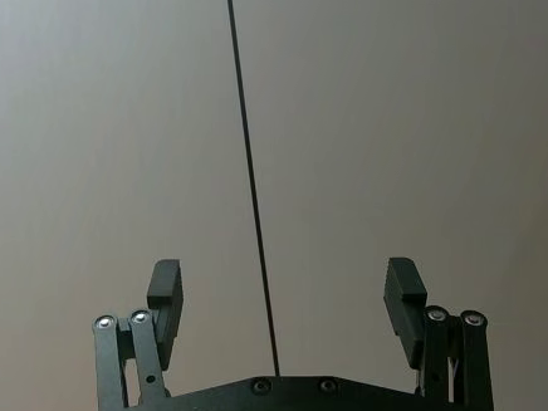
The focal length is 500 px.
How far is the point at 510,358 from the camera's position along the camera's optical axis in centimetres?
47.3

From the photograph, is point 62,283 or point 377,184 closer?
point 62,283

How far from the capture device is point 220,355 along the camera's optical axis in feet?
1.39

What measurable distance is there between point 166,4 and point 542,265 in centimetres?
41.3

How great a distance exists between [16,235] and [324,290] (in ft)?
0.85

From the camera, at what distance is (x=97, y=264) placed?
39.9 centimetres

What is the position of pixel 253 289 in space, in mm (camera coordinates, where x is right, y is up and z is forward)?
(-18, -71, 425)

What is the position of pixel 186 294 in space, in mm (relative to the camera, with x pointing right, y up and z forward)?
(-73, -74, 415)

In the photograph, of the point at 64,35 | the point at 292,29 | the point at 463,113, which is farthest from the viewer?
the point at 463,113

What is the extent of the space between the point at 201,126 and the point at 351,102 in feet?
0.43

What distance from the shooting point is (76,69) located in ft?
1.26

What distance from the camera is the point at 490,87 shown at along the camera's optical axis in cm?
45.2

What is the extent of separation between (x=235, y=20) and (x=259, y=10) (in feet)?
0.07

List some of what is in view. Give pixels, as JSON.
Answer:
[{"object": "thin black cable", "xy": [245, 130]}]

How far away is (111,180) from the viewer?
0.40 metres

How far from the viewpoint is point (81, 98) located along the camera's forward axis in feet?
1.27

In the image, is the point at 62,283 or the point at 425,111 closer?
the point at 62,283

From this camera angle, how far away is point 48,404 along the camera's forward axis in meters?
0.40
